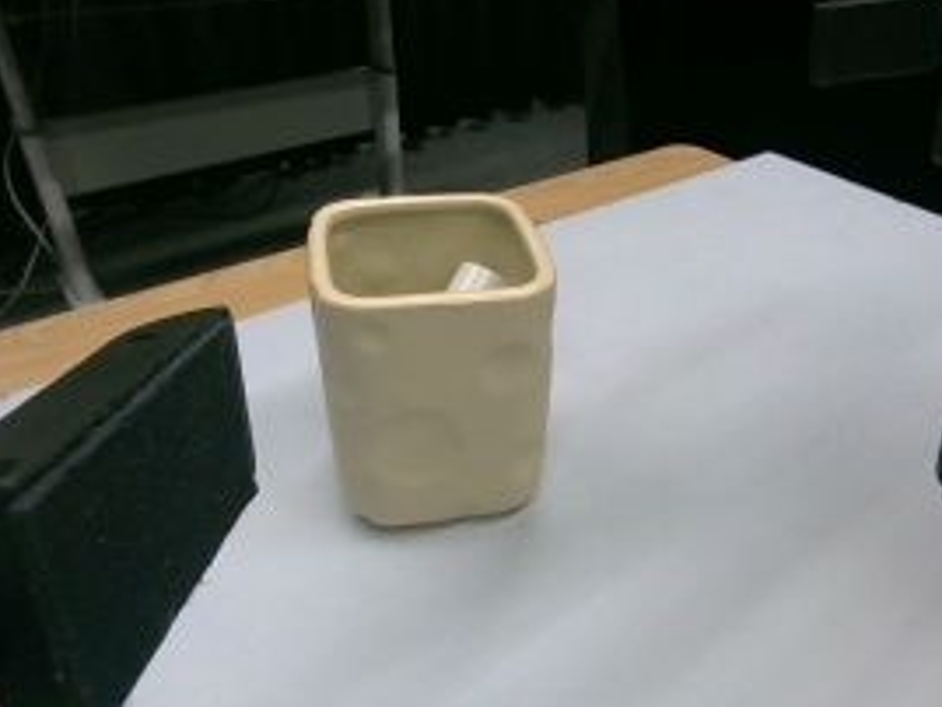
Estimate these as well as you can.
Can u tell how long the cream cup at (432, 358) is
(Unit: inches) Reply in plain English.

The real-world length of the cream cup at (432, 358) comes to approximately 5.1 inches.

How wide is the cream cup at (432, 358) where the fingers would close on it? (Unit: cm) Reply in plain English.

To fit around the cream cup at (432, 358), the fingers should spread 8.1 centimetres.

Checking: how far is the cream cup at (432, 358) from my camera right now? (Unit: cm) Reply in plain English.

Relative to the camera, the cream cup at (432, 358) sits at a depth of 25.4 centimetres.

